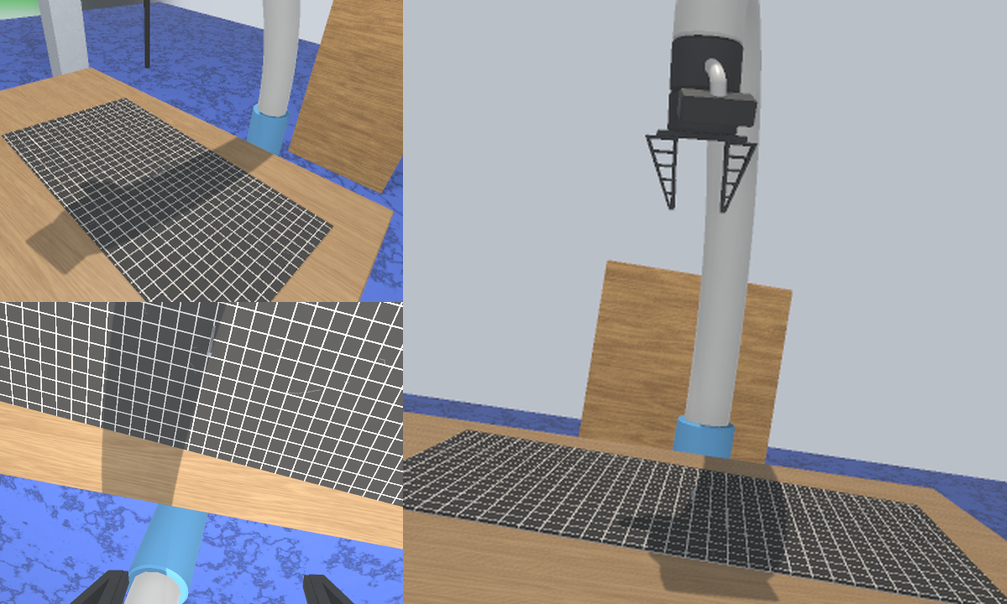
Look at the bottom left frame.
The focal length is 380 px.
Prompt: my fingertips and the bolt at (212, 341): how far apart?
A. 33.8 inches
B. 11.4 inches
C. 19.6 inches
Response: B

